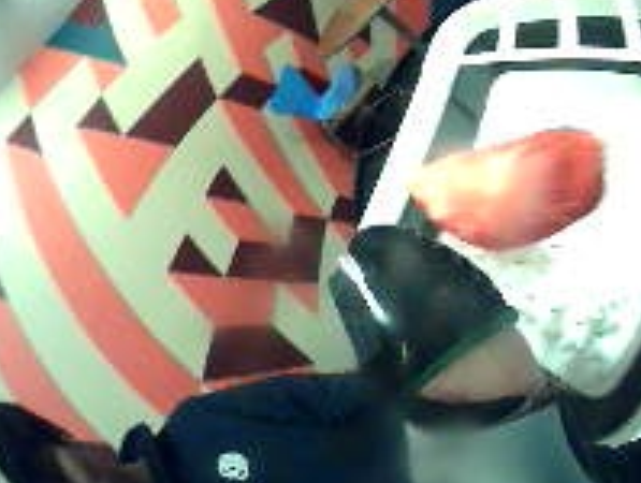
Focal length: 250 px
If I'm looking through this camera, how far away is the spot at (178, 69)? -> About 1.37 m
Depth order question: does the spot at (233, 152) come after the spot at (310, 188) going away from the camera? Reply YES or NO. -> NO
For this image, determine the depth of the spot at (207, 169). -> About 1.42 m
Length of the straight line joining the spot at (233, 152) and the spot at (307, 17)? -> About 1.39 m
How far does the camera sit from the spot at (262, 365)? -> About 1.11 m
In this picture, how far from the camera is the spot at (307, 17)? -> About 1.59 m
